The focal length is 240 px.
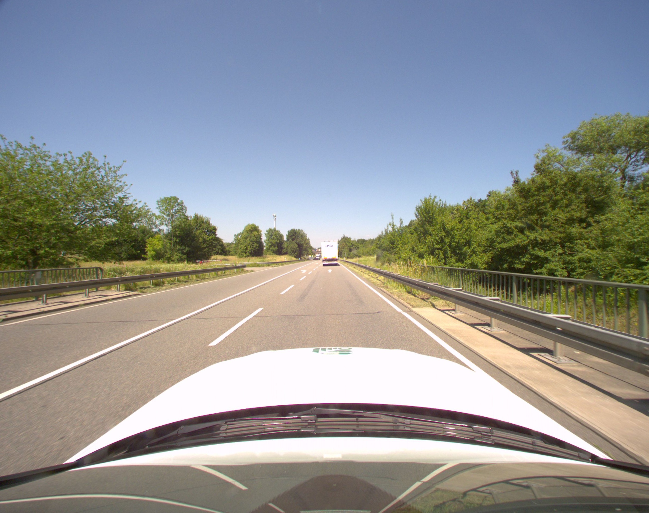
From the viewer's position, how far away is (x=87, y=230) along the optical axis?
13.6 meters

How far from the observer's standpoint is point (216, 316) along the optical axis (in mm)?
6399

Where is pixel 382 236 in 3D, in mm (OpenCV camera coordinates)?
(8613, -2924, 38957)

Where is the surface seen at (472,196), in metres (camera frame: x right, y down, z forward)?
(24.01, -9.62, 40.64)

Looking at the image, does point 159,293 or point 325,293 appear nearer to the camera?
point 325,293

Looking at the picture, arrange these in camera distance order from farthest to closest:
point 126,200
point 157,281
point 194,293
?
point 126,200 > point 157,281 > point 194,293

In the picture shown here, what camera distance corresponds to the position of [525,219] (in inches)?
640

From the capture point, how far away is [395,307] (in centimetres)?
704

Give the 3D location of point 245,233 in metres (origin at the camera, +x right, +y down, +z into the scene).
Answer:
(-25.60, -6.60, 74.13)

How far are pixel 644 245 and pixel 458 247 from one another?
7570mm

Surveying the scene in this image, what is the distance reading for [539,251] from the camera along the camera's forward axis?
14598 millimetres

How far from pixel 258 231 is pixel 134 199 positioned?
6307 centimetres

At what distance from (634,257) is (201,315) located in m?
19.3

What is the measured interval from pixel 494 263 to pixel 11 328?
77.7 ft

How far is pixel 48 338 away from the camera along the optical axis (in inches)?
188

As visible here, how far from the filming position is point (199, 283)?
14.6m

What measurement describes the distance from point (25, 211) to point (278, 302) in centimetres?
1405

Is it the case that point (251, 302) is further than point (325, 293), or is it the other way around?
point (325, 293)

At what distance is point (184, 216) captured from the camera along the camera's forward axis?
41051mm

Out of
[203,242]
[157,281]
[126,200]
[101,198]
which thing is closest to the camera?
[157,281]

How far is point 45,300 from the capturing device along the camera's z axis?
8.37 meters

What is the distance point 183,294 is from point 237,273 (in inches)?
501
